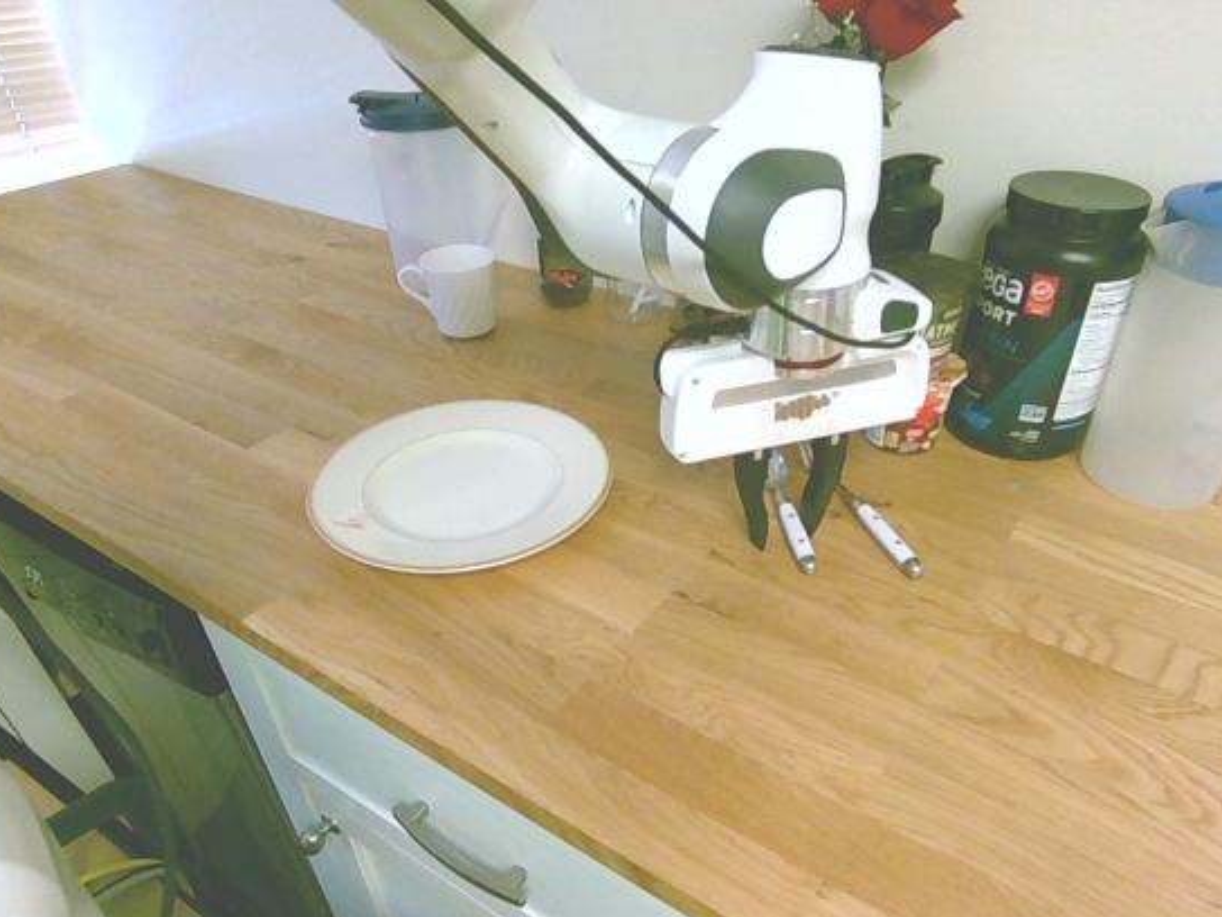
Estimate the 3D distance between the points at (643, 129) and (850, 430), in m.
0.266
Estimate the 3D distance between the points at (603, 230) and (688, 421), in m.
0.147
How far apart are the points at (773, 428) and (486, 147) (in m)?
0.265
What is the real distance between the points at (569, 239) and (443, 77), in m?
0.137
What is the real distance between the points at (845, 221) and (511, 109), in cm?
19.0
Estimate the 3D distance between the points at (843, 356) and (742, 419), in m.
0.080
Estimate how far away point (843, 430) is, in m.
0.643
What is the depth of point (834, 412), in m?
0.630
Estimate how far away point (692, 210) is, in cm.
45.1
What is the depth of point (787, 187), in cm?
44.9
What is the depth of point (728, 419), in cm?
60.7
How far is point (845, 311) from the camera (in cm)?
55.8
